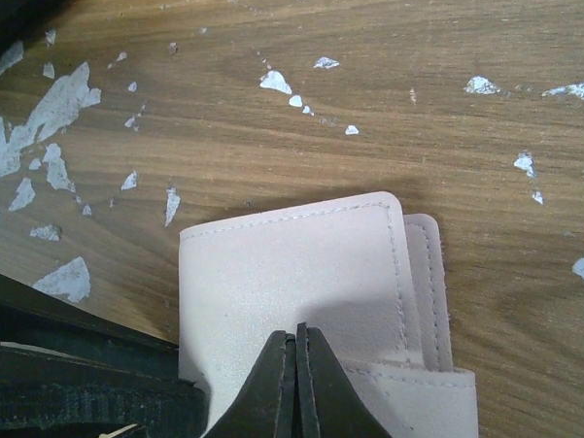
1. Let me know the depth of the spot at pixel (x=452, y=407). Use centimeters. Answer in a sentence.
The spot at pixel (x=452, y=407) has a depth from the camera of 8.4 cm.
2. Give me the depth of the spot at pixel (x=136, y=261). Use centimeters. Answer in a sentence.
Measured from the camera, the spot at pixel (x=136, y=261) is 14.6 cm away.
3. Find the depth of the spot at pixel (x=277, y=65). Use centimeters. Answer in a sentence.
The depth of the spot at pixel (x=277, y=65) is 13.6 cm.
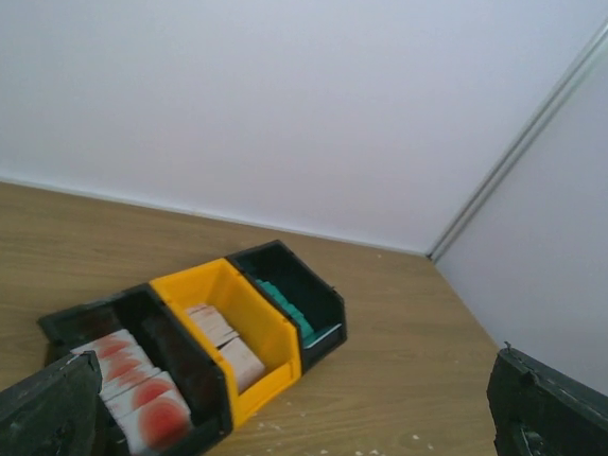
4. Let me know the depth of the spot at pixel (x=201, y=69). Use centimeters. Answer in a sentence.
The spot at pixel (x=201, y=69) has a depth from the camera of 61.5 cm.
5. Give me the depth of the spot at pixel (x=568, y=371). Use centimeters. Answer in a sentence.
Measured from the camera, the spot at pixel (x=568, y=371) is 78.4 cm away.
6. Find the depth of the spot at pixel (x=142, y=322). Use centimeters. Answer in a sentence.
The depth of the spot at pixel (x=142, y=322) is 46.1 cm.
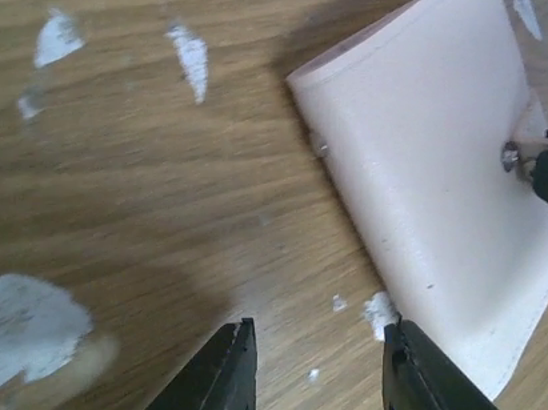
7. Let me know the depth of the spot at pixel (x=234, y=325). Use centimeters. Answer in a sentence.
The spot at pixel (x=234, y=325) has a depth from the camera of 9.4 cm.
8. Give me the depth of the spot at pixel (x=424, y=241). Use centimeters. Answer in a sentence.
Measured from the camera, the spot at pixel (x=424, y=241) is 12.3 cm away.
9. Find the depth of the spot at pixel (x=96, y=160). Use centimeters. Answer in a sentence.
The depth of the spot at pixel (x=96, y=160) is 9.2 cm.
